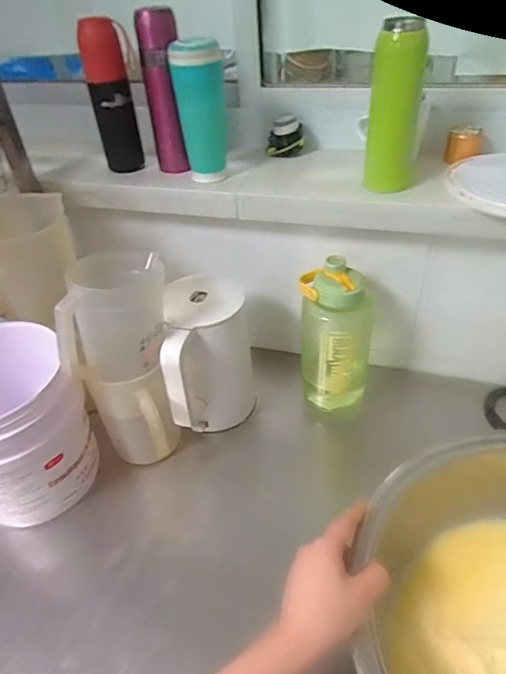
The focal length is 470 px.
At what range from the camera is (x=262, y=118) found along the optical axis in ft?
2.858

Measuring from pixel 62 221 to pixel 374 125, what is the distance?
1.561 feet

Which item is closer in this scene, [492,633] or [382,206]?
[492,633]

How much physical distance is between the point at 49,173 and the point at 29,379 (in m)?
0.375

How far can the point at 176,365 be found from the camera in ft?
2.143

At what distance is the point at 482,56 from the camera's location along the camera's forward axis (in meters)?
0.729

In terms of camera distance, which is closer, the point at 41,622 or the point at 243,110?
the point at 41,622

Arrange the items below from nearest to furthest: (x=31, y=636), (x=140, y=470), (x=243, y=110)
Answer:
(x=31, y=636)
(x=140, y=470)
(x=243, y=110)

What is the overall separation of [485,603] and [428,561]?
67 mm

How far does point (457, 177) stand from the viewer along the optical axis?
69.1 cm

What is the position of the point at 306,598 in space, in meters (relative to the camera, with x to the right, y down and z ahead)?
(0.045, 0.223, 0.401)

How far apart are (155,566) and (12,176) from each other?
27.19 inches

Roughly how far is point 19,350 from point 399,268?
0.616 meters

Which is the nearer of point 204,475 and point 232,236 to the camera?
point 204,475

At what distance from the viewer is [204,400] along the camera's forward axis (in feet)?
2.514

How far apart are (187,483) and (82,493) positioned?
16.1cm

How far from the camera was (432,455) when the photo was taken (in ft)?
1.748

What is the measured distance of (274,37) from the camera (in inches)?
31.56

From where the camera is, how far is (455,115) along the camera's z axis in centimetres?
74.8

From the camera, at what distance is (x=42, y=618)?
0.603 meters

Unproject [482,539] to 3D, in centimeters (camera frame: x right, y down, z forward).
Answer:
(26.9, 23.7, 55.1)

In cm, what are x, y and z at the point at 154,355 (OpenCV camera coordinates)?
(-13.9, 2.6, 66.1)

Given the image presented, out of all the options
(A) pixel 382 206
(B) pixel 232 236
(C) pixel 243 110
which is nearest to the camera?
(A) pixel 382 206
